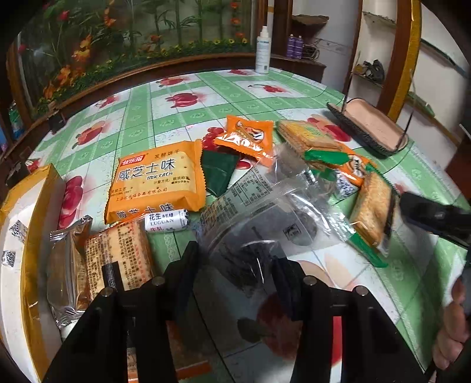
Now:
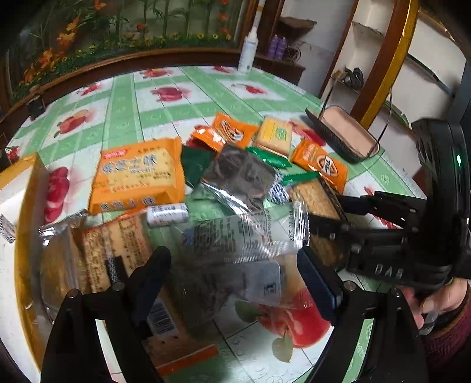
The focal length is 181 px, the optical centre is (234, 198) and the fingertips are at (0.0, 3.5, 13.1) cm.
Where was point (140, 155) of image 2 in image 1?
[158, 160]
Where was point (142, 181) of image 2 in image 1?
[159, 187]
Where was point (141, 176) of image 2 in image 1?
[158, 182]
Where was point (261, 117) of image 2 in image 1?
[280, 116]
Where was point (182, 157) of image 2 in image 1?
[203, 161]
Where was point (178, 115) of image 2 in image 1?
[192, 119]
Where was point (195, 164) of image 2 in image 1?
[217, 169]
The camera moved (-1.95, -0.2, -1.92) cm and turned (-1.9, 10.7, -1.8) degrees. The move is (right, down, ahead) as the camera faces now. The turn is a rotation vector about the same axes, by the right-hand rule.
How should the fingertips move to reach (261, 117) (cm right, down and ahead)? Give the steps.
Same point in image 1: (280, 116)
Lens distortion: too large to triangulate
Depth by eye ~ 29.6 cm
Right of the camera ~ 4.8 cm
Down from the camera ~ -14.2 cm
From the fingertips = (right, down, depth) - fingertips = (4.8, -14.2, 29.6) - (0.0, 3.5, 13.1) = (4.8, -17.7, 16.5) cm
Would the fingertips close on that exact spot? no
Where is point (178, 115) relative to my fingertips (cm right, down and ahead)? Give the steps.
Same point in image 1: (192, 119)
Lens distortion: too large to triangulate
Depth by eye ~ 25.5 cm
Right of the camera ~ -8.8 cm
Down from the camera ~ -13.0 cm
From the fingertips = (right, down, depth) - fingertips = (-8.8, -13.0, 25.5) - (0.0, 3.5, 13.1) = (-8.8, -16.5, 12.4) cm
Would the fingertips close on that exact spot? no
